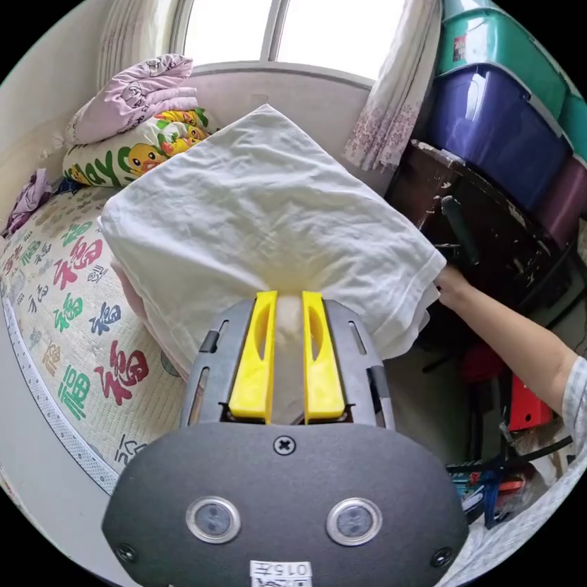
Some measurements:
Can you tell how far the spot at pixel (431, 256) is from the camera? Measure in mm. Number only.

184

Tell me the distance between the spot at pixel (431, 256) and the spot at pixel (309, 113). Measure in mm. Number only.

893

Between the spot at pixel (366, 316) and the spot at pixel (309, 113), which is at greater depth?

spot at pixel (309, 113)

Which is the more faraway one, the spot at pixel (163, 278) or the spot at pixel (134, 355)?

spot at pixel (134, 355)

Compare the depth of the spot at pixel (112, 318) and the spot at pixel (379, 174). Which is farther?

spot at pixel (379, 174)

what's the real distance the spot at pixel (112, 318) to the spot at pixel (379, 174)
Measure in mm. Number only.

1050

